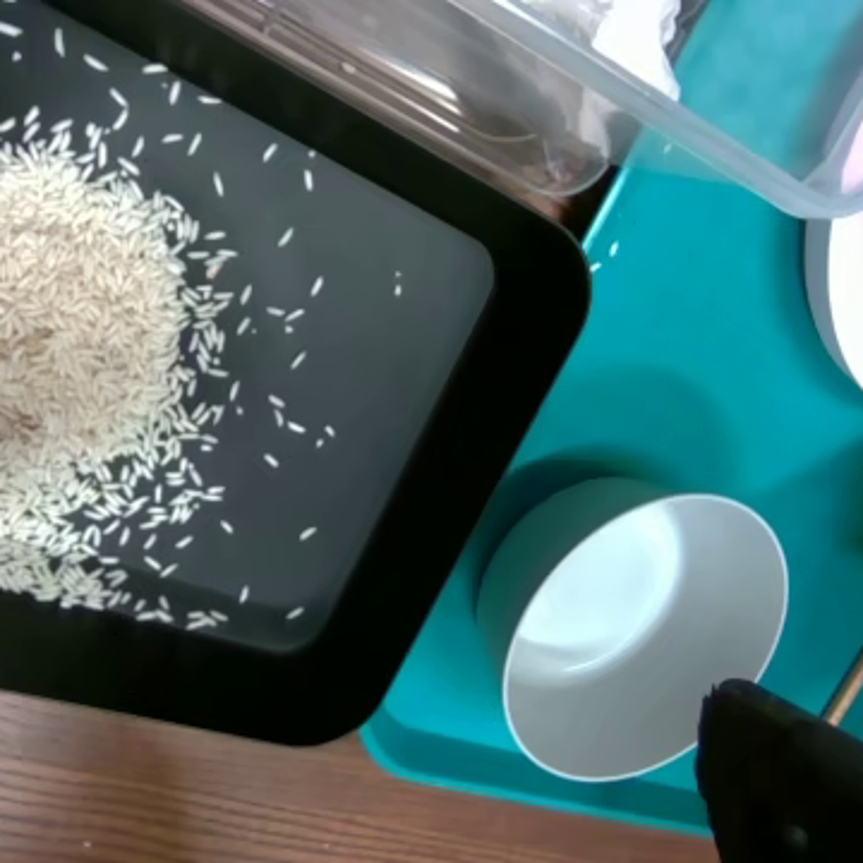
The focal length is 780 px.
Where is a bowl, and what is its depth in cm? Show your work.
Pixel: (634, 578)
Endpoints: (480, 630), (780, 630)
Span in the image = 780 - 480 = 300 px
Actual span ~ 11.8 cm
Depth = focal length * actual span / span in the image = 780 * 11.8 / 300 = 30.7 cm
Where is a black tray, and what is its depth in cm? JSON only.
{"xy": [427, 372], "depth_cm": 27.4}
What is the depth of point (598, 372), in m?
0.29
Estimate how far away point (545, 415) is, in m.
0.29
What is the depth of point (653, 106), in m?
0.15
